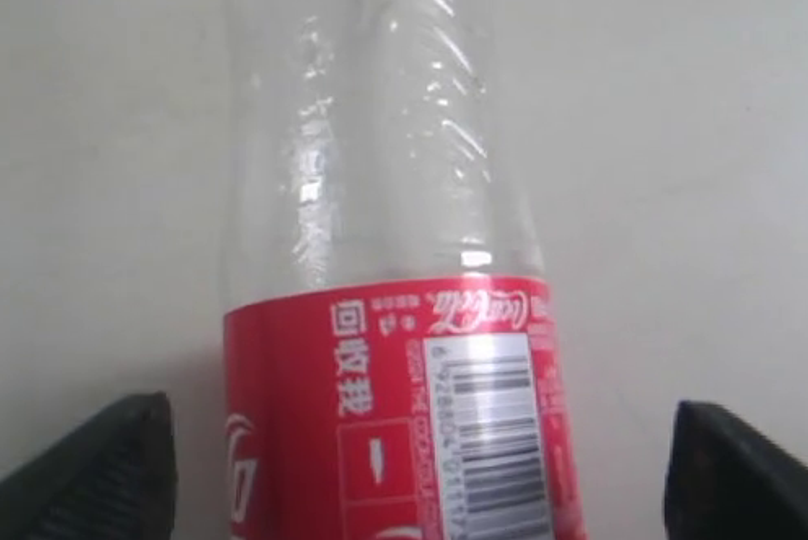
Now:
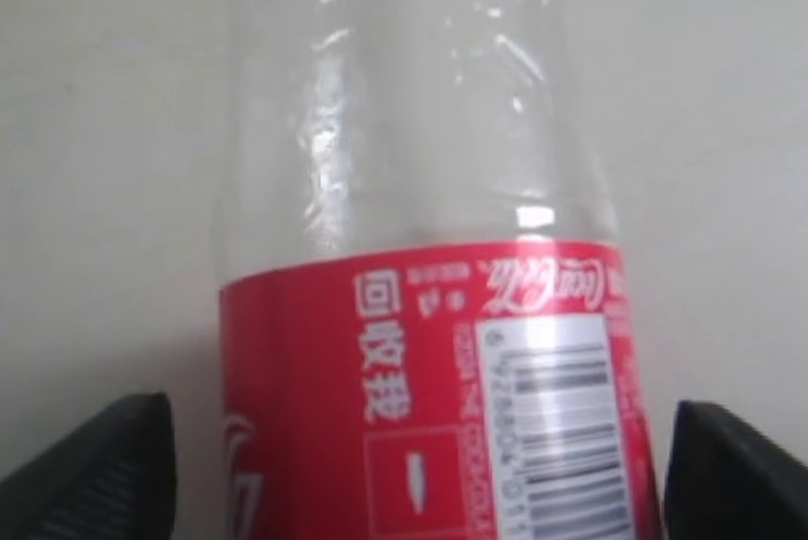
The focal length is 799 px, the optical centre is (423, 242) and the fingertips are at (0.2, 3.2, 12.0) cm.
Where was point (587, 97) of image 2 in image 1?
[520, 164]
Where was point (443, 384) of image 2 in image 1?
[399, 387]
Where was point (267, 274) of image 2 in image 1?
[262, 304]
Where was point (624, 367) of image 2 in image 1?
[545, 374]
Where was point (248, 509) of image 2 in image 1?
[246, 487]
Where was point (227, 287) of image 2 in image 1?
[230, 314]
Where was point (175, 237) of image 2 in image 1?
[185, 271]
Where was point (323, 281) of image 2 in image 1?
[306, 308]
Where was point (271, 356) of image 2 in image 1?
[266, 366]
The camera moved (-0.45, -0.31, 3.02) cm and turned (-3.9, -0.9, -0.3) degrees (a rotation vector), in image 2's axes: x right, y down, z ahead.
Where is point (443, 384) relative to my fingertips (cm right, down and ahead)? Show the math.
In image 1: (399, 387)
Lens distortion: small
Without the rotation = (399, 387) rotated by (3.9, 0.9, 0.3) degrees = (411, 331)
Shift in y = 331 - 384 = -53 px
Pixels from centre = 331 - 242 = 89 px
Depth = (focal length × move down - pixels from centre × move ahead) / shift = (799 × (-0.31) - 89 × 3.02) / (-53) = (-247.69 - 268.78) / (-53) = -516.47 / (-53) = 9.7 cm
Right of the camera = (x - centre x) × depth / focal length = (443 - 423) × 9.7 / 799 = 0.2 cm
Down from the camera = (y - centre y) × depth / focal length = (384 - 242) × 9.7 / 799 = 1.7 cm
Offset = (right, down, depth) - fingertips = (0.2, 1.7, 9.7) - (0.2, 3.2, 12.0) = (0.0, -1.5, -2.3) cm
Between the fingers? no
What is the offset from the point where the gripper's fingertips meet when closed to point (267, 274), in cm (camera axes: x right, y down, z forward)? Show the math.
In image 1: (262, 304)
Lens distortion: small
Without the rotation = (262, 304) rotated by (3.9, 0.9, 0.3) degrees = (275, 249)
Shift in y = 249 - 274 = -25 px
Pixels from centre = 249 - 242 = 7 px
Depth = (focal length × move down - pixels from centre × move ahead) / shift = (799 × (-0.31) - 7 × 3.02) / (-25) = (-247.69 - 21.14) / (-25) = -268.83 / (-25) = 10.8 cm
Right of the camera = (x - centre x) × depth / focal length = (267 - 423) × 10.8 / 799 = -2.1 cm
Down from the camera = (y - centre y) × depth / focal length = (274 - 242) × 10.8 / 799 = 0.4 cm
Offset = (right, down, depth) - fingertips = (-2.1, 0.4, 10.8) - (0.2, 3.2, 12.0) = (-2.3, -2.8, -1.2) cm
Between the fingers? no
